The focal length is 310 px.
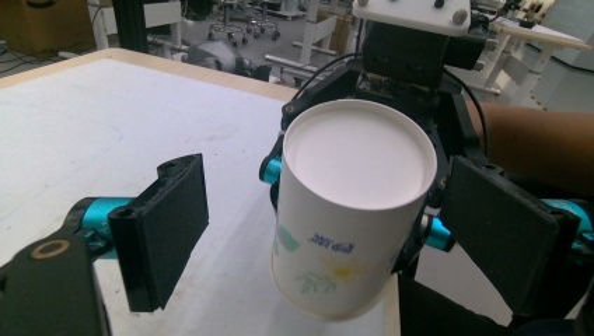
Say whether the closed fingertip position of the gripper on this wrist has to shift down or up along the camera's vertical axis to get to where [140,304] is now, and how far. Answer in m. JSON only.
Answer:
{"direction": "down", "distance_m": 0.025}

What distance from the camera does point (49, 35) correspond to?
6.621 feet

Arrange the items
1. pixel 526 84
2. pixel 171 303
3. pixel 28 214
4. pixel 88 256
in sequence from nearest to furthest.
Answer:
pixel 88 256
pixel 171 303
pixel 28 214
pixel 526 84

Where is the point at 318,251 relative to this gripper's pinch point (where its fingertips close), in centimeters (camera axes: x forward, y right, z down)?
(0.4, -0.1, 2.5)

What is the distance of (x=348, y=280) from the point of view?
0.413 feet

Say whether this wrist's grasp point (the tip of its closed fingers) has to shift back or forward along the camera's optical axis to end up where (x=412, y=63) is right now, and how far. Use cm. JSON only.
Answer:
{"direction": "forward", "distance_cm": 4.8}

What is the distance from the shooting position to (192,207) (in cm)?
9.2

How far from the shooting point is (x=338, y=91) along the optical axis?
19.8cm

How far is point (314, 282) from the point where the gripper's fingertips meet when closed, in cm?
4.5

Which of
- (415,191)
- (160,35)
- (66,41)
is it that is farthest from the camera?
(160,35)

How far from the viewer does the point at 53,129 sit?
341 mm

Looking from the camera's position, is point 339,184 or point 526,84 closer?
point 339,184

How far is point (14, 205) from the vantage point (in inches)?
9.77

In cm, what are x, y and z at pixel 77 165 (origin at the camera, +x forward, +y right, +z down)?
(29.8, -21.7, -0.2)

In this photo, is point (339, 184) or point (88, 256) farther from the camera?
point (339, 184)

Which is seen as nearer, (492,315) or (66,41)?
(492,315)

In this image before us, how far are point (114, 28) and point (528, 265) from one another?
239.6cm

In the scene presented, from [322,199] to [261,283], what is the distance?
165 mm

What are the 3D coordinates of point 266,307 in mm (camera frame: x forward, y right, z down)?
(213, -21, 98)

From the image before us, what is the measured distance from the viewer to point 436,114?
184mm

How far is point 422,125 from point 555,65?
20.679 feet

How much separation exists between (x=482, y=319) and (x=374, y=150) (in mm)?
360

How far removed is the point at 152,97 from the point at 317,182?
0.429 meters

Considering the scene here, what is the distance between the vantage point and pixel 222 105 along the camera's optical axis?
0.457m

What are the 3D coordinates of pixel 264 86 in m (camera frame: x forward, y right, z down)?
(0.589, -0.064, -0.158)

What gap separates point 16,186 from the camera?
264 mm

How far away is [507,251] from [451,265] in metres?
1.161
